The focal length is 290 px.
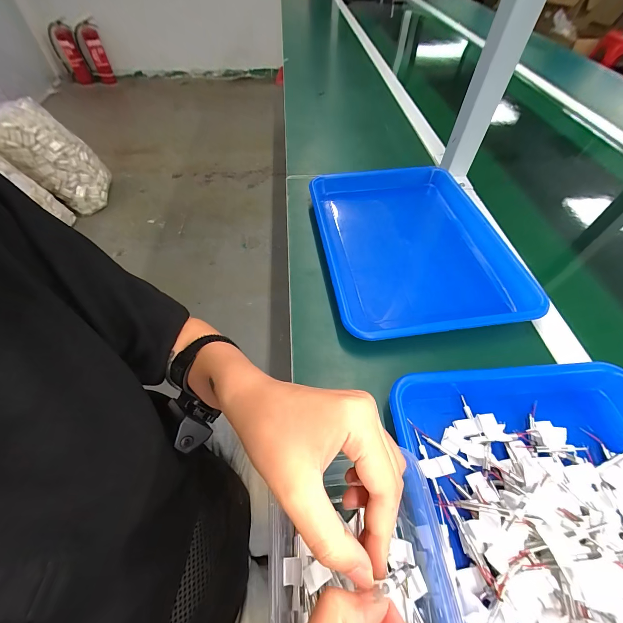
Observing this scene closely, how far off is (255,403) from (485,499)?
0.204m

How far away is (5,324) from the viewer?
0.151 meters

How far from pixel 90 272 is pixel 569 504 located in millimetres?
393

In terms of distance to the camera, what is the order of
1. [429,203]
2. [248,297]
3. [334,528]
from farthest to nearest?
1. [248,297]
2. [429,203]
3. [334,528]

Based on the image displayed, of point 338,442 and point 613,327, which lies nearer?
point 338,442

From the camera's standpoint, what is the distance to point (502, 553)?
8.40 inches

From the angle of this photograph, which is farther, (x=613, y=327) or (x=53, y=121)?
(x=53, y=121)

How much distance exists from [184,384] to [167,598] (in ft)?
0.558

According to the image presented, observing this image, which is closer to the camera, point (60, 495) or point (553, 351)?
point (60, 495)

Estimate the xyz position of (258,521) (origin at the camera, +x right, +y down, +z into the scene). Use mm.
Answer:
(-68, 269, 373)

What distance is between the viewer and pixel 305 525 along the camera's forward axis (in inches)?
5.63

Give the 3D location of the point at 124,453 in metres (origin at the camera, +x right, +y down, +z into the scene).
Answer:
(-0.126, 0.096, 0.196)

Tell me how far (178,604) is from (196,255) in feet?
4.573

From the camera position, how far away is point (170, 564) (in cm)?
24.5

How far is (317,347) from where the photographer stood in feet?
1.145

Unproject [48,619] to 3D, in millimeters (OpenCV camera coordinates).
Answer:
(-137, 160, 152)

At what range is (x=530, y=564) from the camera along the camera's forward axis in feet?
0.677

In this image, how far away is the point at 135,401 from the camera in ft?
0.731

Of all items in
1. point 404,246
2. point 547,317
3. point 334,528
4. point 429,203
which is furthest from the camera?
point 429,203

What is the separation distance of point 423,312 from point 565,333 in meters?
0.171

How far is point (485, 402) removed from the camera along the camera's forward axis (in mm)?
304

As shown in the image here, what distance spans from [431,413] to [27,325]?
32.1cm

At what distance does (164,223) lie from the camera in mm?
1556
